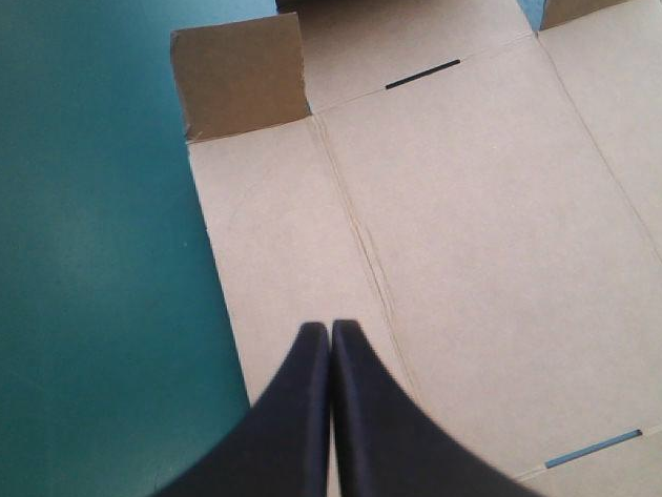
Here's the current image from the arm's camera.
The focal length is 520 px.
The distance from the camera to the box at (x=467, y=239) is 13.9 in.
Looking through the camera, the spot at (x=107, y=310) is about 14.4 in away.
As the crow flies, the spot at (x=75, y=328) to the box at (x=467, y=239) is 10.9 in.
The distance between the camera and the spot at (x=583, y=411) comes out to 12.6 in.
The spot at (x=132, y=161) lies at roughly 15.6 in from the camera.
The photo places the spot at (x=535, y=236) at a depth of 13.8 in.
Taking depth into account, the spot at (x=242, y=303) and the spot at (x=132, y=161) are 5.7 in apart.
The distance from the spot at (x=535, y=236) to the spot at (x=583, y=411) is 4.3 in.
